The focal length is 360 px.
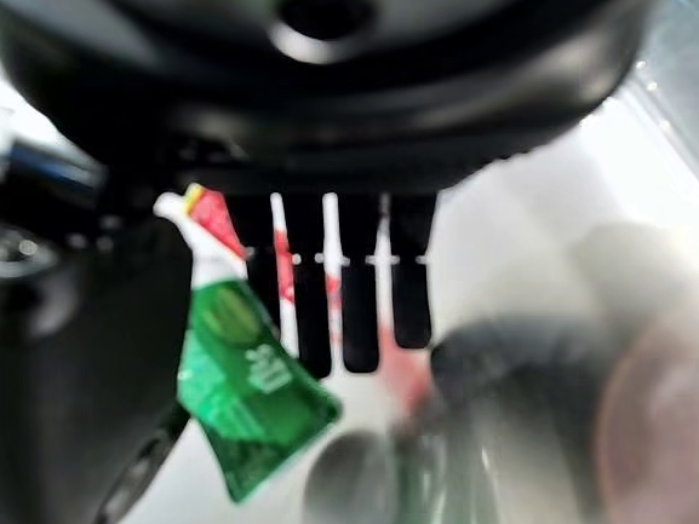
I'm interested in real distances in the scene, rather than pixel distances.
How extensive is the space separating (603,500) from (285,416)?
9.8 centimetres

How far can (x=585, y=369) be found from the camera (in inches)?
4.91

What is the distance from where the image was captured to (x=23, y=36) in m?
0.044

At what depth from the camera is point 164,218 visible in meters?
0.067

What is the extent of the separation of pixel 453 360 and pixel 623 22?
123mm

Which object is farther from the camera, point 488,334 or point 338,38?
point 488,334

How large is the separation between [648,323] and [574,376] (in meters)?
0.030

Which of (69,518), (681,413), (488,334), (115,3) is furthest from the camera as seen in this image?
(488,334)

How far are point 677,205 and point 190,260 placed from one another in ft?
0.557

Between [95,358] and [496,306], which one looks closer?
[95,358]

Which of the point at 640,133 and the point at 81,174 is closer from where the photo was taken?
the point at 81,174

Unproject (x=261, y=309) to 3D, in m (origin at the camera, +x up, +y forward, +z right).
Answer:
(-0.017, 0.131, -0.032)

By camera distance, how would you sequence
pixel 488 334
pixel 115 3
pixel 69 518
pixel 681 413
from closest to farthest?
pixel 115 3 → pixel 69 518 → pixel 681 413 → pixel 488 334

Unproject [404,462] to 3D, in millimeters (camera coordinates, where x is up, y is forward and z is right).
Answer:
(-76, 137, 21)

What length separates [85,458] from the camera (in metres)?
0.066

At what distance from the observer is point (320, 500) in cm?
14.6

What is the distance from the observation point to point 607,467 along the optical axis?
0.109m

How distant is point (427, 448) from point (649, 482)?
6.6cm

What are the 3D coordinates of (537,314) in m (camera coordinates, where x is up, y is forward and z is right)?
(-0.020, 0.142, 0.073)

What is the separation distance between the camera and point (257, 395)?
0.113m

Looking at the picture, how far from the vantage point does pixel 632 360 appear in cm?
12.0

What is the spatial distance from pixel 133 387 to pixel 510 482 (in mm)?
116

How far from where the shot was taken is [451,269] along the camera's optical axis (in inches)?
6.85
